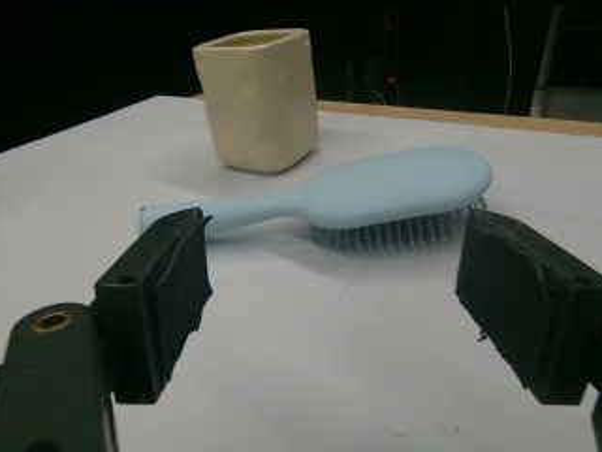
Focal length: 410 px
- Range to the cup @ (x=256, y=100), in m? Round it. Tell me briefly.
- Around 0.32 m.
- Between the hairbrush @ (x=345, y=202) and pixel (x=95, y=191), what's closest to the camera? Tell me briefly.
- Going with the hairbrush @ (x=345, y=202).
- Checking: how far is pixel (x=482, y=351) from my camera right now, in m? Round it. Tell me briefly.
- That's 0.18 m.
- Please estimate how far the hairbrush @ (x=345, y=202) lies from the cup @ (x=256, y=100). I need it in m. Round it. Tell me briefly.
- About 0.13 m, straight-line.
